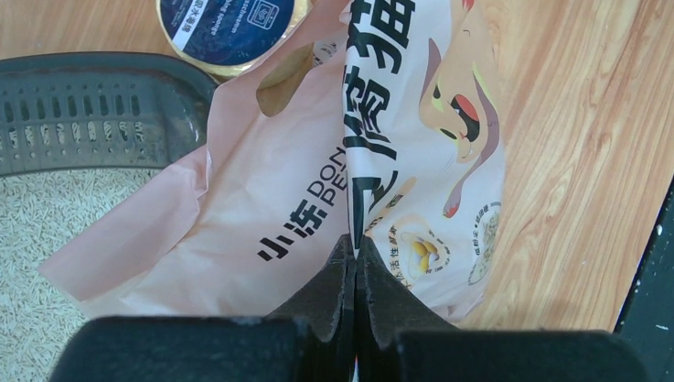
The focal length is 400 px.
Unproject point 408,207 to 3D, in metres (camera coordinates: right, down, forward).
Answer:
(0.029, 0.007, 0.161)

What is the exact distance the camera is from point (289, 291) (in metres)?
0.145

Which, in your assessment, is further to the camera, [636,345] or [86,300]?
[636,345]

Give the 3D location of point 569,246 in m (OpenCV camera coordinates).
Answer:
(0.174, 0.042, 0.285)

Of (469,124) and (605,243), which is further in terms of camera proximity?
(605,243)

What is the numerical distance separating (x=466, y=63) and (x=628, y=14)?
19.0 cm

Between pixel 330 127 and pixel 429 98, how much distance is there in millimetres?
43

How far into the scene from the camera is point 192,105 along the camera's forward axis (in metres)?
0.236

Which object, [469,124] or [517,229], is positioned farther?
[517,229]

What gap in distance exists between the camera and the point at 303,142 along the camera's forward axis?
170 millimetres

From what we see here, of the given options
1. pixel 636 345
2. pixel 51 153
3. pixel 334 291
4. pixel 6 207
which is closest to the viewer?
pixel 334 291

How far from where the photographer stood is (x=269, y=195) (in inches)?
6.45

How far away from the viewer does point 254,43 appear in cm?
27.5

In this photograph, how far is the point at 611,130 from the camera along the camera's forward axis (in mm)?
286

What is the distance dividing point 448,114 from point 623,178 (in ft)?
0.650

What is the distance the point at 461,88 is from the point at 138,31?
268mm

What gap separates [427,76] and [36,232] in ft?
1.066

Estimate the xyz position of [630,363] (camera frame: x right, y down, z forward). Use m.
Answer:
(0.025, 0.015, 0.032)

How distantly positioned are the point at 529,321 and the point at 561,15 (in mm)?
234

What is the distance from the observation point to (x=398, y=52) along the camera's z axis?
0.133 m

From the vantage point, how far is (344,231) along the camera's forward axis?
15.7 centimetres

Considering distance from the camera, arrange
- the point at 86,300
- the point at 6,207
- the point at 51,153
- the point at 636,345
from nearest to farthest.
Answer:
the point at 86,300 → the point at 51,153 → the point at 636,345 → the point at 6,207

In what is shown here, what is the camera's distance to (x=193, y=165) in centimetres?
16.2
